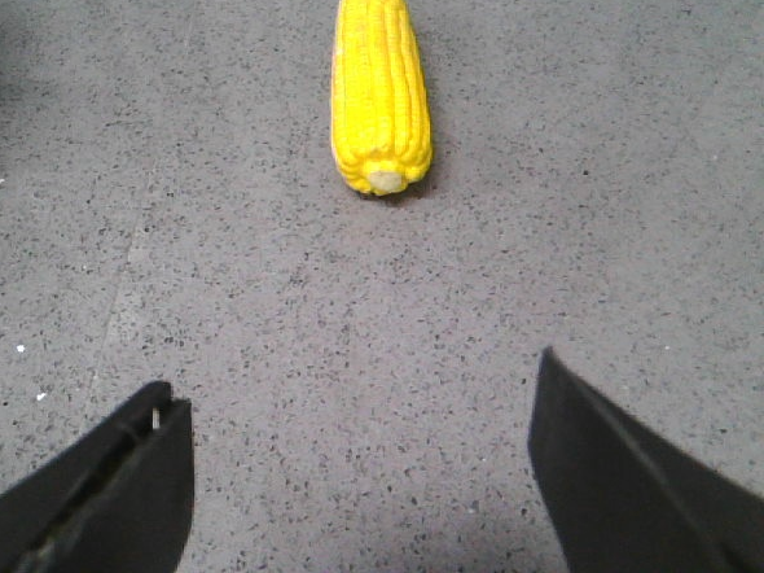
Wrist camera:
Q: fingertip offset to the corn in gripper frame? 0.012 metres right, 0.036 metres up and 0.239 metres forward.
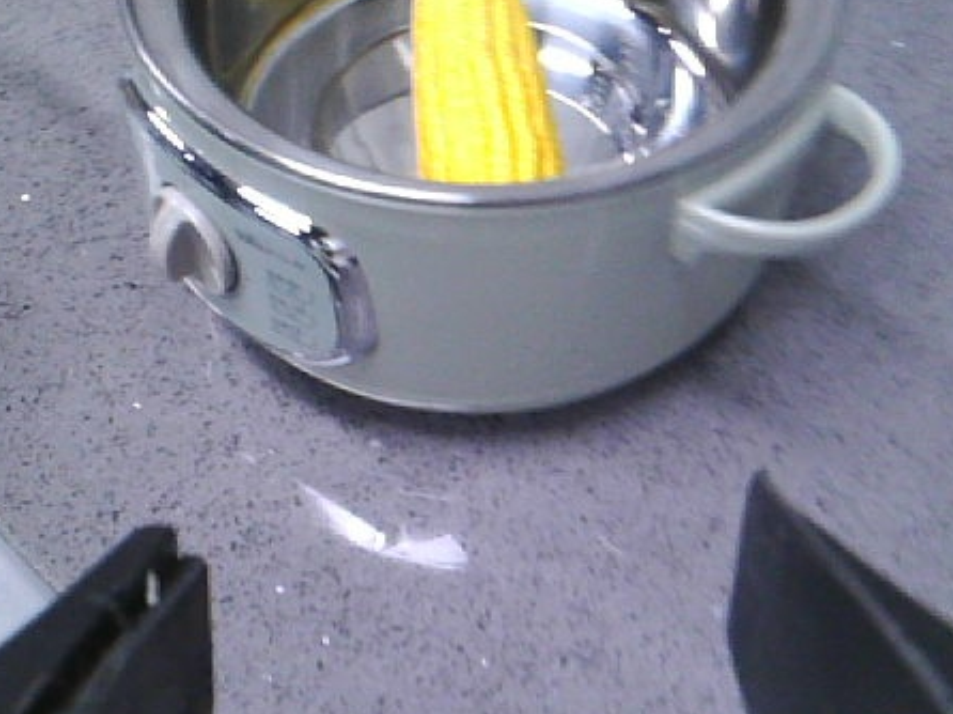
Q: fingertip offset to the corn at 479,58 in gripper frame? 0.008 metres right, 0.021 metres up and 0.284 metres forward.
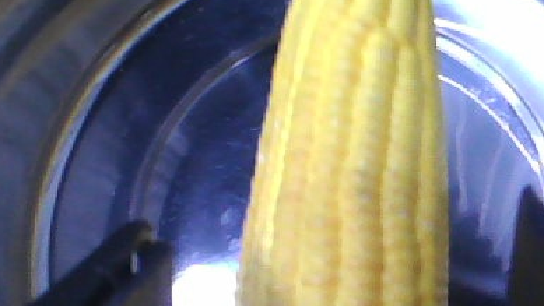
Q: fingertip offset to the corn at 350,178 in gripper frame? 0.002 metres right, 0.009 metres up and 0.014 metres forward.
